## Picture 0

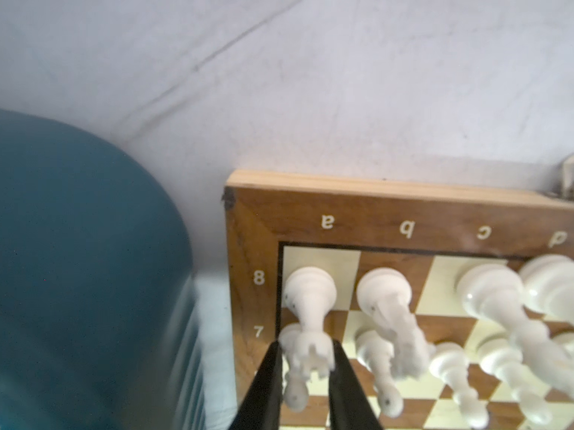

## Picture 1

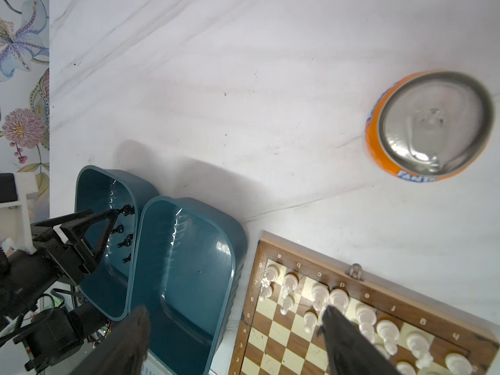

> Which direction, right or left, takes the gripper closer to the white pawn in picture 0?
right
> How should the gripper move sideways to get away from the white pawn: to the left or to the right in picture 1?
left
